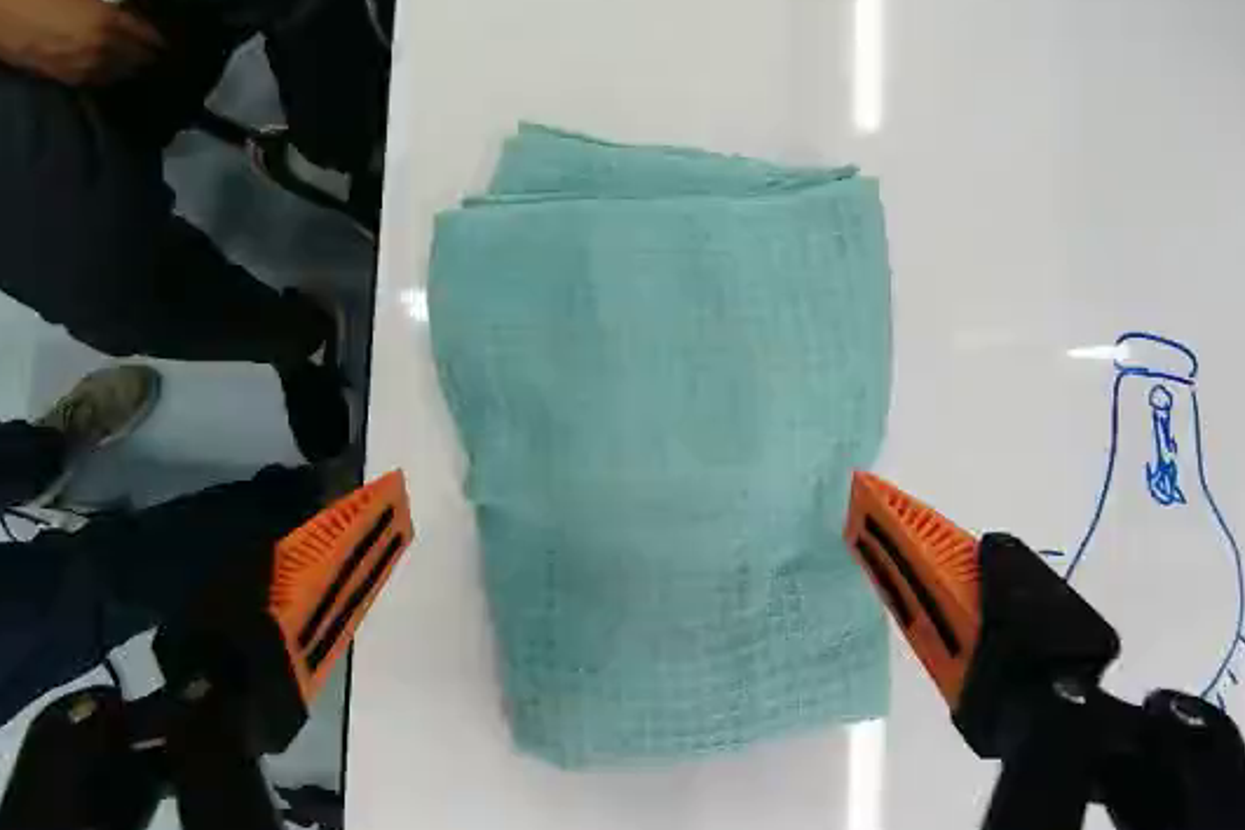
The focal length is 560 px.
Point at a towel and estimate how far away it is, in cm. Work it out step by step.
Location: (671, 458)
Edges: (658, 148), (658, 756)
Span in pixels = 756 - 148 = 608 px
Actual span ≈ 24.3 cm
Depth = focal length · actual span / span in pixels = 560 · 24.3 / 608 = 22.4 cm
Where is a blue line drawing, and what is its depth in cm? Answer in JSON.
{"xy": [1164, 458], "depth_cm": 25.1}
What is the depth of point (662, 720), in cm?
21.6
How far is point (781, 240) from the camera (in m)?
0.234
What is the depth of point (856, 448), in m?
0.232
